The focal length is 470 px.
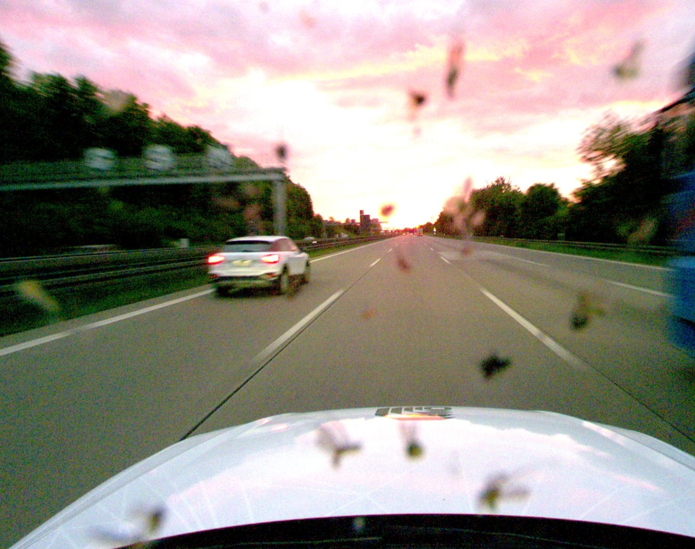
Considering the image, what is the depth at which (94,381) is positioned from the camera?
214 inches

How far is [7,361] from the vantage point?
6.49 metres

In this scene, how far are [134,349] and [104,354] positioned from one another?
35 cm

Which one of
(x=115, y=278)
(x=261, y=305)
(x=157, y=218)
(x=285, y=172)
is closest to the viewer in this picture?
(x=261, y=305)

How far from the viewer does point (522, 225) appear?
60928mm

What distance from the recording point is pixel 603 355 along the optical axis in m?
5.35

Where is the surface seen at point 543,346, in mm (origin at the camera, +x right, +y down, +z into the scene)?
(2574, 917, 5964)

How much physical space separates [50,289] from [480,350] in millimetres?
8362

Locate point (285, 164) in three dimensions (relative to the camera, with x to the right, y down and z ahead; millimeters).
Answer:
(-3895, -7275, 31420)

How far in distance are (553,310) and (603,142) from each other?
2547 centimetres

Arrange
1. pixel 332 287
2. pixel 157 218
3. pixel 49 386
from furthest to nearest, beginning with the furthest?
pixel 157 218
pixel 332 287
pixel 49 386

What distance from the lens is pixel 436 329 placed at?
23.7ft

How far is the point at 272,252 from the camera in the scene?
11.6 m

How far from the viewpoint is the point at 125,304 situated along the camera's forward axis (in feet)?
37.1

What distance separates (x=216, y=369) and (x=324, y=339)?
1.71 metres

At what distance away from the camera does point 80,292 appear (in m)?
11.5

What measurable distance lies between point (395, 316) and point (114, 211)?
178ft

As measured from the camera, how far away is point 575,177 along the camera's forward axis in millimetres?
37782

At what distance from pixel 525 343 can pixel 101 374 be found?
5.03 m

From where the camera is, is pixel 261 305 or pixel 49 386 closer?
pixel 49 386

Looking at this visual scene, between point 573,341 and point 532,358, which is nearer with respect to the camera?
point 532,358

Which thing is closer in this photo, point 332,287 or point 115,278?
point 115,278

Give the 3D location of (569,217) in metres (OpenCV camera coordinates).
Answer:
(19.87, -5.01, 39.31)
